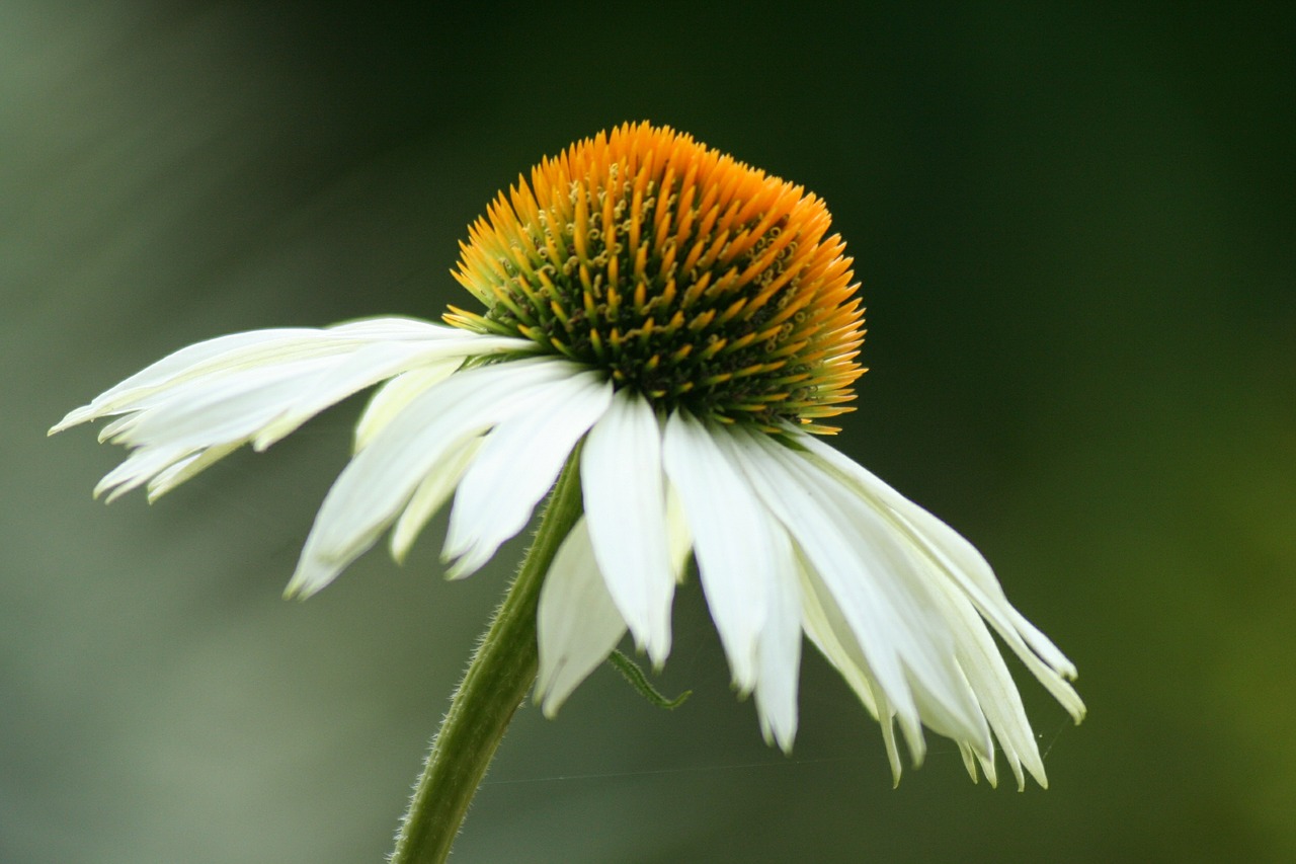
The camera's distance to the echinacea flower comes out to 13 cm.
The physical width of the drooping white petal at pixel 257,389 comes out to 1 cm.
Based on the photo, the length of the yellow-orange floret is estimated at 4 cm.
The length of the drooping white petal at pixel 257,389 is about 4 cm.
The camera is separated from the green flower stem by 14 cm.
